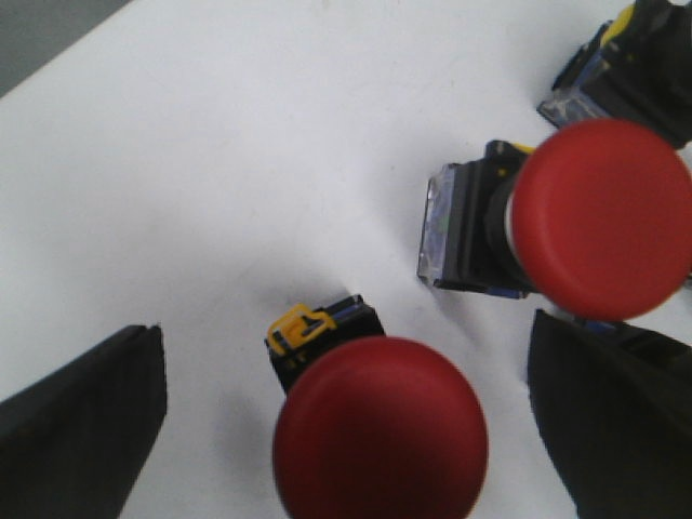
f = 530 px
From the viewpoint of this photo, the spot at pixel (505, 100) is 180 mm away.
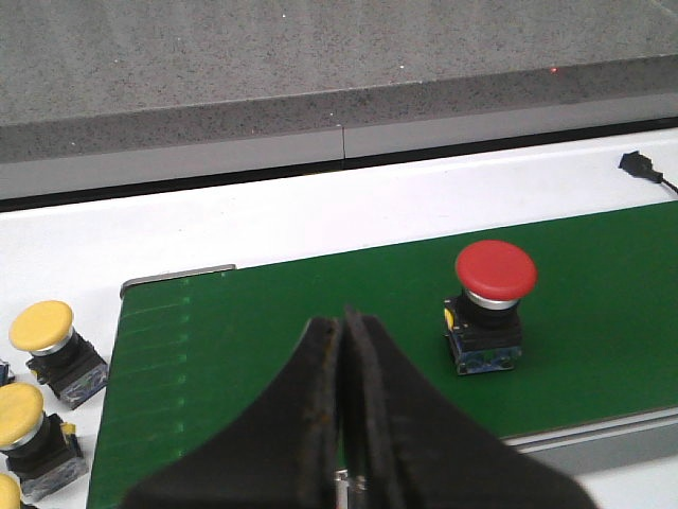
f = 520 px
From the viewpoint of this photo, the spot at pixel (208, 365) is 311 mm away.
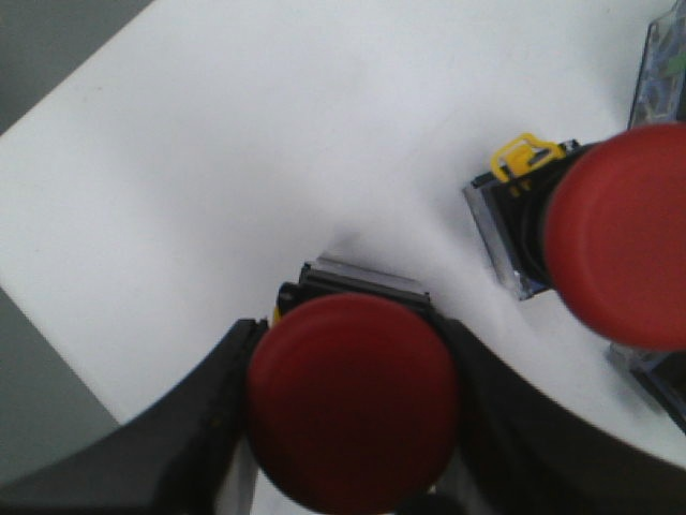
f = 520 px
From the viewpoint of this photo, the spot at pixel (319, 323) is 94 mm away.
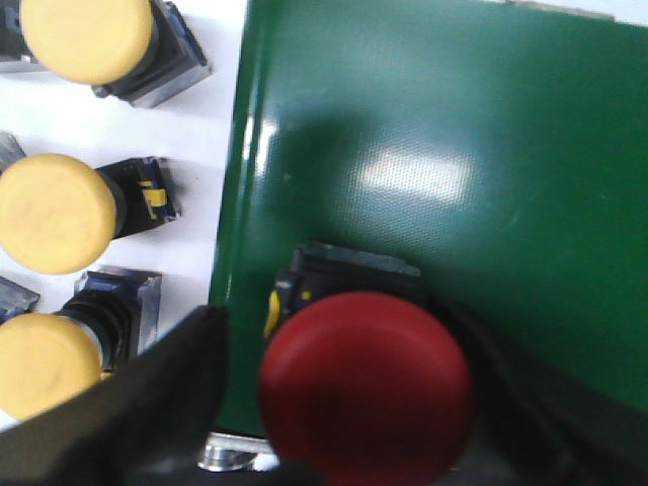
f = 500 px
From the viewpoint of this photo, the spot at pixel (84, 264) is 160 mm away.
